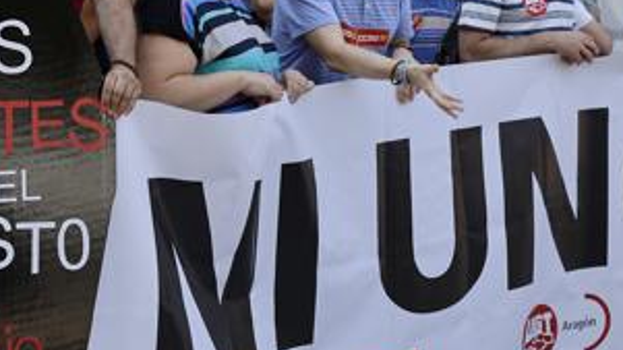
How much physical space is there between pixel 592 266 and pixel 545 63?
2.37 feet

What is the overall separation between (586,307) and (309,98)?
4.83ft

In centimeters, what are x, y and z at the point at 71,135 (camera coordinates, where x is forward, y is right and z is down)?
(349, -57, -9)

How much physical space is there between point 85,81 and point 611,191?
2.30 m

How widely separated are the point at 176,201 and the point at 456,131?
118 centimetres

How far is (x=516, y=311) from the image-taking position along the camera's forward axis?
16.0ft

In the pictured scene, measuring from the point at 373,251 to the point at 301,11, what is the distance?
2.60 ft

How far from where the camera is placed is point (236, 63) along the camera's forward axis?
4043 mm

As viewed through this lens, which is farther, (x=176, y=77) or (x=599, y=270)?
(x=599, y=270)

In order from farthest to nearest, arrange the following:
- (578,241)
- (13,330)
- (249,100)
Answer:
1. (578,241)
2. (249,100)
3. (13,330)

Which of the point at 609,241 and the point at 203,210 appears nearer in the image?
the point at 203,210

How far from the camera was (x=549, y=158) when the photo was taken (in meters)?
4.98

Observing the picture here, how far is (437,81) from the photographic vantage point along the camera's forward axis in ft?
15.2

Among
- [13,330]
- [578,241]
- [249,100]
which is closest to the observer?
[13,330]

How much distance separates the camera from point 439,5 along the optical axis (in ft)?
22.1

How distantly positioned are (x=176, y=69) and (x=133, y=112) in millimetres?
278

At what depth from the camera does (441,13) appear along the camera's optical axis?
673 cm

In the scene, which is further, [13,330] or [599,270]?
[599,270]

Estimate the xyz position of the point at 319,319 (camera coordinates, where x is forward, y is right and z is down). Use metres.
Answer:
(4.22, 0.02, 0.41)

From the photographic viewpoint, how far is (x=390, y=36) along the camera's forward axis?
4.89 meters

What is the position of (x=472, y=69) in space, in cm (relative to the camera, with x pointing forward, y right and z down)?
(475, 51, -34)

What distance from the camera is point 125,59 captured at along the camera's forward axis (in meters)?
3.78

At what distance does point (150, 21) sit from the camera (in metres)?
3.95
